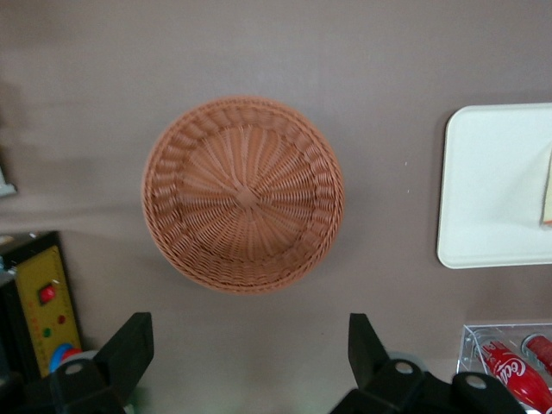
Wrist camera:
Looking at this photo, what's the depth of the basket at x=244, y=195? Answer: approx. 21 in
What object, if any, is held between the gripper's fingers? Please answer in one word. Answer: Nothing
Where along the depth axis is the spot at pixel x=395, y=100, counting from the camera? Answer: approx. 20 in
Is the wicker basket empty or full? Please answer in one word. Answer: Empty
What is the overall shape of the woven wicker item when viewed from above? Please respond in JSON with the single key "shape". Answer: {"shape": "round"}
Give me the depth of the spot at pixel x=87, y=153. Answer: approx. 20 in
